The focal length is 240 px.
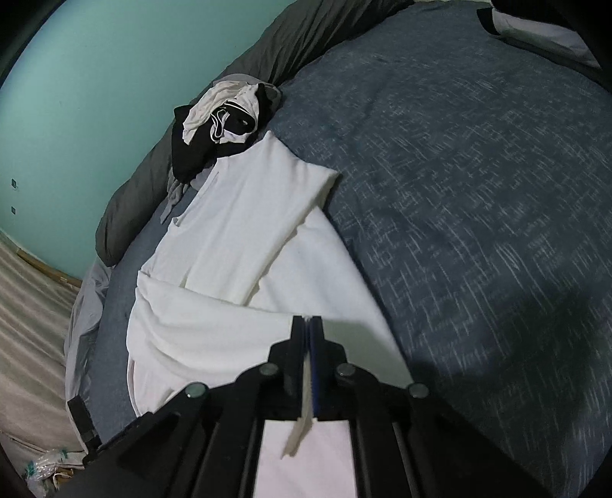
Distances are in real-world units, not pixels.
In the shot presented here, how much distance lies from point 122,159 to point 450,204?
1.416m

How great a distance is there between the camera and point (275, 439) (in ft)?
0.422

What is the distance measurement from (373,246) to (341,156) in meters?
0.120

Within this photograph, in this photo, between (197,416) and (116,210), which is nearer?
(197,416)

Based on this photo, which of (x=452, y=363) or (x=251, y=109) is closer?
(x=452, y=363)

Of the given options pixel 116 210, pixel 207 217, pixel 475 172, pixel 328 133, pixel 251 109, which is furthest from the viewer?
pixel 116 210

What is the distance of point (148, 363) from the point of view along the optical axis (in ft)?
0.875

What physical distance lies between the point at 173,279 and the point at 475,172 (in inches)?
16.30

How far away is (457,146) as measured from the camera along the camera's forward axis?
0.148 m

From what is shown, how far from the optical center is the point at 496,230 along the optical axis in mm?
109

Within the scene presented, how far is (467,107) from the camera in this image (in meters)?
0.151

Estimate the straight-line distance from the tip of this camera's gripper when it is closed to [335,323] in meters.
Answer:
0.027

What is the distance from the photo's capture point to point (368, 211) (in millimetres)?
181

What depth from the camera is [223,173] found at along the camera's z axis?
0.417 metres

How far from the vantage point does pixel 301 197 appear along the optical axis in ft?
0.721

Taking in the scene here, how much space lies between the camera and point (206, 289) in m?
0.260

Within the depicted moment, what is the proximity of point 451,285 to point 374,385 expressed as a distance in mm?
82

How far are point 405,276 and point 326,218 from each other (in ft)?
0.287

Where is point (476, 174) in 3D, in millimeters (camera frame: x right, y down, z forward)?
(125, -65, 130)

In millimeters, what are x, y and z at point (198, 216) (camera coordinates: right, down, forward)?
(-201, -86, 404)

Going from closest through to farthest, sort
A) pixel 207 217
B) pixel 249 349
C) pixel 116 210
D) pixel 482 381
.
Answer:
pixel 482 381 → pixel 249 349 → pixel 207 217 → pixel 116 210

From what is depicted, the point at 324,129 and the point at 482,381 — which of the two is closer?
the point at 482,381

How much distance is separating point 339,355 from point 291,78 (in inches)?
30.33

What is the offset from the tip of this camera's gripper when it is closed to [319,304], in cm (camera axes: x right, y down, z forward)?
(0.9, -0.8, 3.3)

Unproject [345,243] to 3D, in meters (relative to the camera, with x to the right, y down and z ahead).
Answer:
(0.033, -0.016, 0.188)

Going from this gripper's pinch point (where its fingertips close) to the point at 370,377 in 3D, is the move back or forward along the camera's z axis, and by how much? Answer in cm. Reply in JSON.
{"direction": "back", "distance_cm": 5.4}

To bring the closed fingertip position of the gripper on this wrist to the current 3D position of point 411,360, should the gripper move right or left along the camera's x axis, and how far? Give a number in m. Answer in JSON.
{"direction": "right", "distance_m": 0.058}
